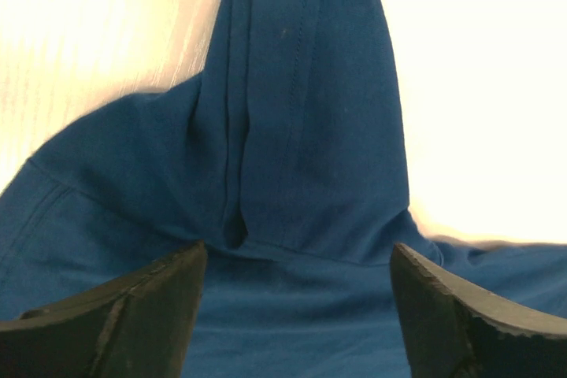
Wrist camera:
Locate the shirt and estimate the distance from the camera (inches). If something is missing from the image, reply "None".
x=308, y=157, 6.3 inches
